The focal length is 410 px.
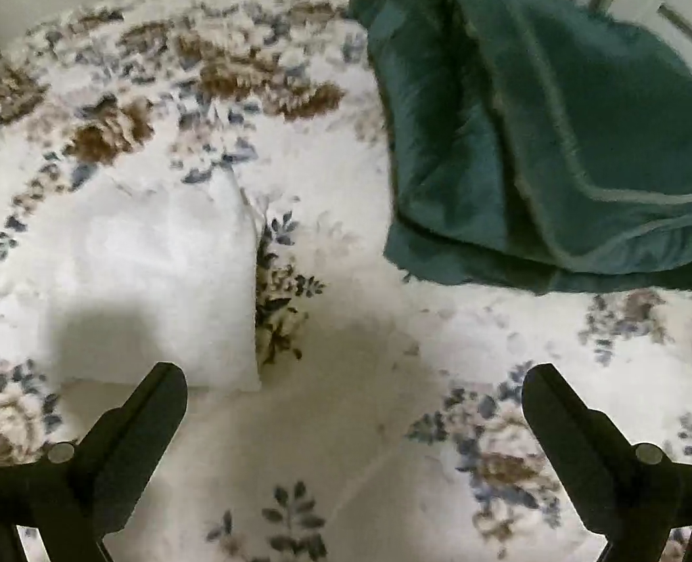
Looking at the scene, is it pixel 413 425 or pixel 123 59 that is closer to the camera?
pixel 413 425

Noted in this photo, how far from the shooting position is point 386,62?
550mm

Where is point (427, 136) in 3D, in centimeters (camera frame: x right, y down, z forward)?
(8.9, -15.6, 41.1)

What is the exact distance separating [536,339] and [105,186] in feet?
2.041

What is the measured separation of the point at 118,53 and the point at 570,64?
0.835 metres

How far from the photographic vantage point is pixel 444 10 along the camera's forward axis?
531mm

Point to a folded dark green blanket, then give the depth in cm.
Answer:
(567, 146), 31.1 cm

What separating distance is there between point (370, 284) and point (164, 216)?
0.832 ft

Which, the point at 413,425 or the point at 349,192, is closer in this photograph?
the point at 413,425

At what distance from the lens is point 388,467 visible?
378 mm

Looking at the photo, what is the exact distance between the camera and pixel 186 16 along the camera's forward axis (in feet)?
2.451

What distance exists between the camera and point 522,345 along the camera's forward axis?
46.3 centimetres

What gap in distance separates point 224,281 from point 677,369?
0.659m

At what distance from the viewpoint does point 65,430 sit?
0.331 metres

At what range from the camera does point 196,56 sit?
661 mm

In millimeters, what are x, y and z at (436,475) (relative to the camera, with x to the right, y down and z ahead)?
(92, 204, 378)

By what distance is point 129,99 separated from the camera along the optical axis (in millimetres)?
583
